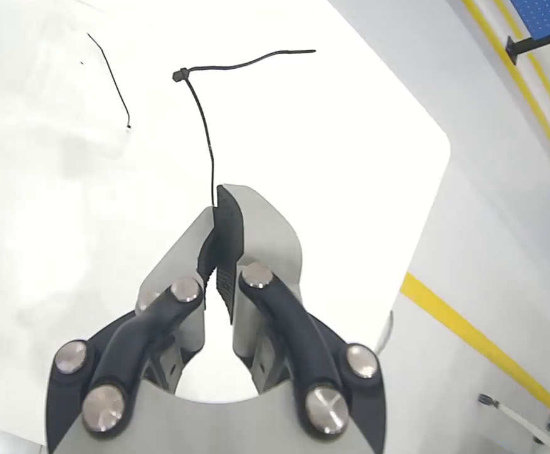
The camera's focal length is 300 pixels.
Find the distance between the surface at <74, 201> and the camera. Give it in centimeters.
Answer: I'd estimate 24.9 cm.
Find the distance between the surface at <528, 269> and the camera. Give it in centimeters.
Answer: 223.8 cm from the camera.
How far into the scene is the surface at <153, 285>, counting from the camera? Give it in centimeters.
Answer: 8.6 cm or so.
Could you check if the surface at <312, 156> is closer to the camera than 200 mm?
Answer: no
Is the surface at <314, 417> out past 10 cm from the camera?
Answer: no
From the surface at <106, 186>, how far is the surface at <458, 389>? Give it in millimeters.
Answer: About 2070 mm.
